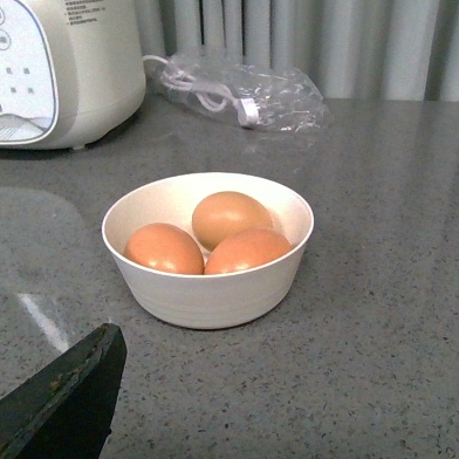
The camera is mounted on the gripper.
Prompt: Is the orange-brown egg near (162, 246) leftwards compared to the claw?
Response: yes

Prompt: Determine the left-right offset of the white rice cooker from the fingertips. In cm, please.
Response: 21.7 cm left

